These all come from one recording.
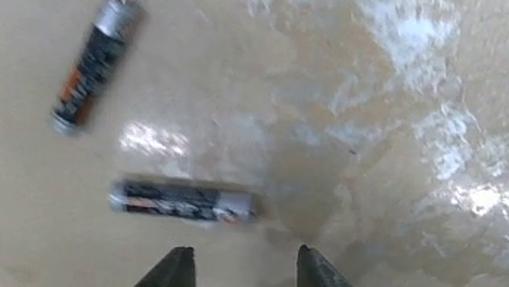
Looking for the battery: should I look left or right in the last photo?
left
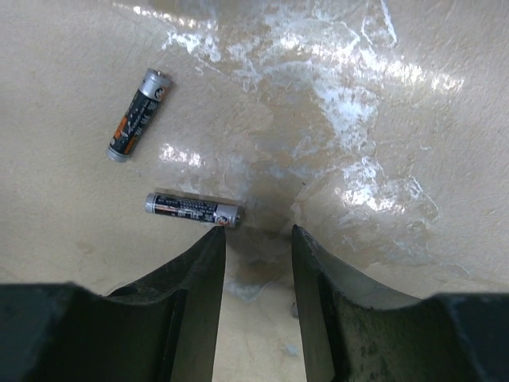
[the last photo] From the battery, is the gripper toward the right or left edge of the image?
right
